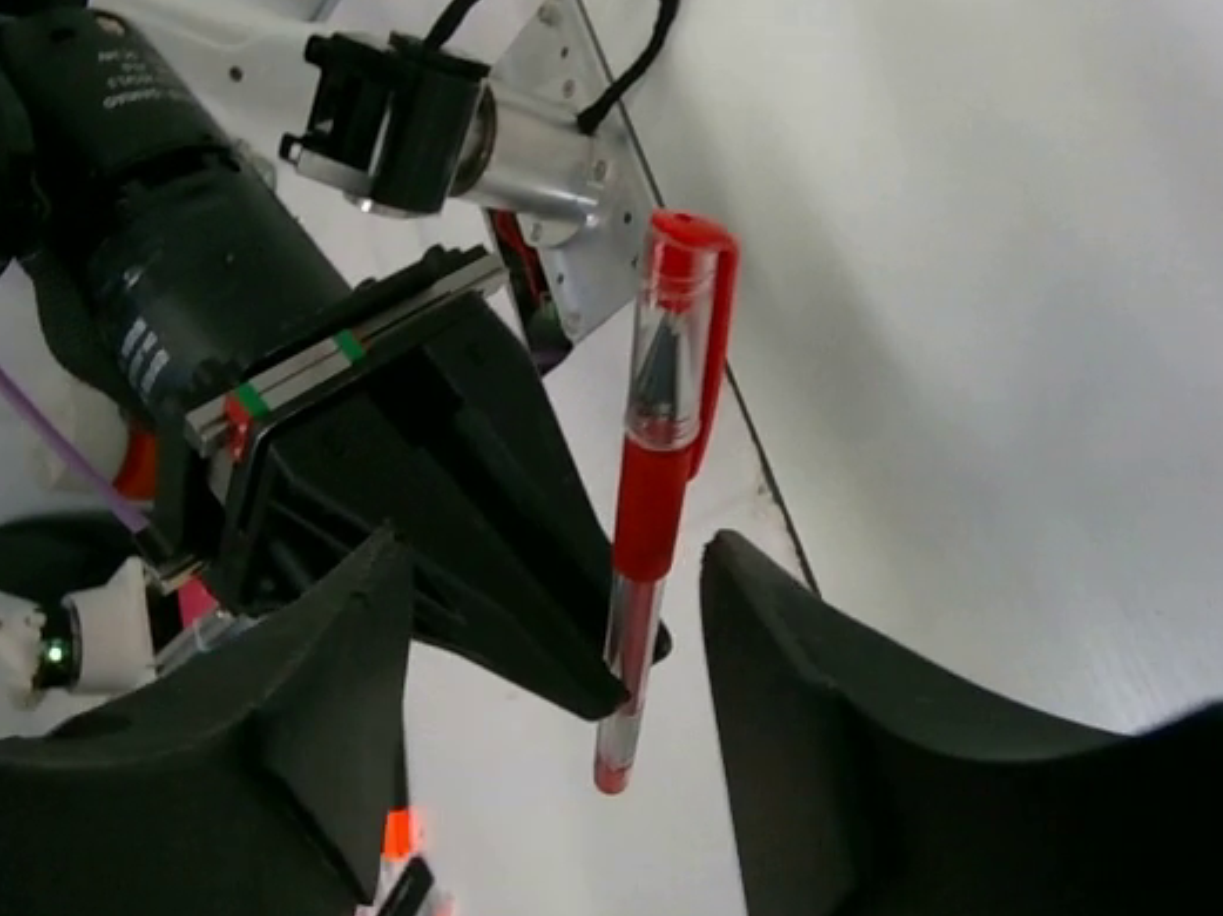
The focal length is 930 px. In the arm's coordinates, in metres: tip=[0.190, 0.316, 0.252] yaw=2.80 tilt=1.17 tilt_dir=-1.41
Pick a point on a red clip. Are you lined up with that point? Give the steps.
Red clip: at (677, 226)
Spot straight below the gripper: (1120, 511)
Error right in the image ≈ 0.043 m (measured parallel to the ground, though from here the point appears left of the landing spot)
Error up in the image ≈ 0.040 m
Image right, in the arm's axes = (cos(yaw), sin(yaw)) = (cos(2.80), sin(2.80)) = (-0.942, 0.335)
Image up, in the arm's axes = (-sin(yaw), cos(yaw)) = (-0.335, -0.942)
Move = error right * image right + error up * image up = 0.043 * (-0.942, 0.335) + 0.040 * (-0.335, -0.942) = (-0.054, -0.023) m
Target = tip + move = (0.190, 0.316) + (-0.054, -0.023) = (0.136, 0.293) m
Distance to move = sqrt((-0.054)^2 + (-0.023)^2) = 0.059 m
Lined up (within 0.02 m)? 0.059 >= 0.02, so no
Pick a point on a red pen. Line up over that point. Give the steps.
Red pen: at (686, 294)
Spot straight below the gripper: (1120, 511)
Error right in the image ≈ 0.043 m (measured parallel to the ground, though from here the point appears left of the landing spot)
Error up in the image ≈ 0.032 m
Image right, in the arm's axes = (cos(yaw), sin(yaw)) = (cos(2.80), sin(2.80)) = (-0.942, 0.335)
Image up, in the arm's axes = (-sin(yaw), cos(yaw)) = (-0.335, -0.942)
Move = error right * image right + error up * image up = 0.043 * (-0.942, 0.335) + 0.032 * (-0.335, -0.942) = (-0.051, -0.016) m
Target = tip + move = (0.190, 0.316) + (-0.051, -0.016) = (0.139, 0.300) m
Distance to move = sqrt((-0.051)^2 + (-0.016)^2) = 0.053 m
Lined up to begin with (within 0.02 m)? 0.053 >= 0.02, so no
